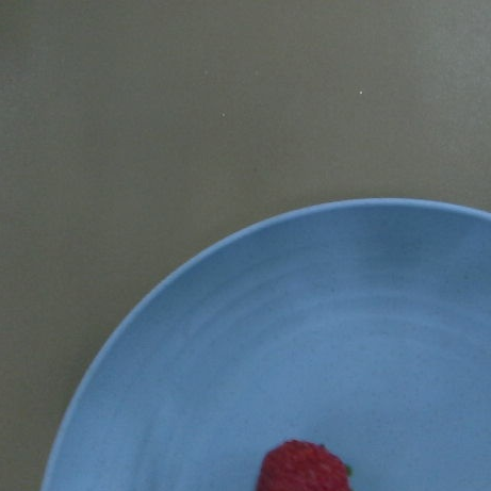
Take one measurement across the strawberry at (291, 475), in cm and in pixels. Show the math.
True span ≈ 3.0 cm
Opposite edges: (259, 475), (349, 475)
Span in pixels = 349 − 259 = 90 px
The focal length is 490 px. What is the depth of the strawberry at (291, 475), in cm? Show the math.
Distance from the camera = focal length × true span / span in pixels = 490 × 3.0 / 90 = 16.3 cm
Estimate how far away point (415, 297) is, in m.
0.18
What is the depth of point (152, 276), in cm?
20.3
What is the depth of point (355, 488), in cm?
17.4
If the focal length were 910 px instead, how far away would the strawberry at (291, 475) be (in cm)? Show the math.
Distance from the camera = focal length × true span / span in pixels = 910 × 3.0 / 90 = 30.3 cm
